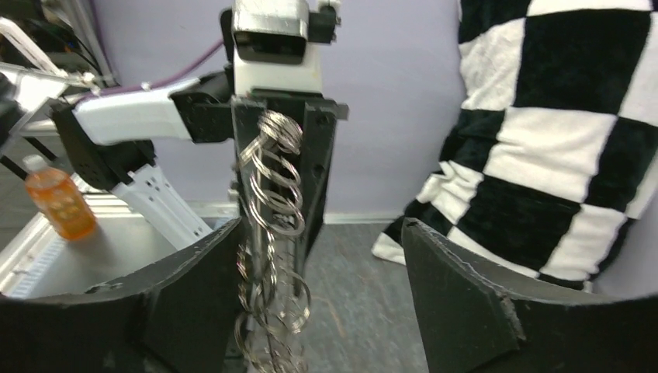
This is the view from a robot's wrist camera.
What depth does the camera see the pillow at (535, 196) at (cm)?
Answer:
Approximately 55.4 centimetres.
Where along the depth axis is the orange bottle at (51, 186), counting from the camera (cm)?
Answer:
Approximately 69.6 centimetres.
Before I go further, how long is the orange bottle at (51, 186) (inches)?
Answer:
Approximately 8.2 inches.
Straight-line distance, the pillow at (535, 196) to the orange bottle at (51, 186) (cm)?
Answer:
Approximately 93.6 centimetres.
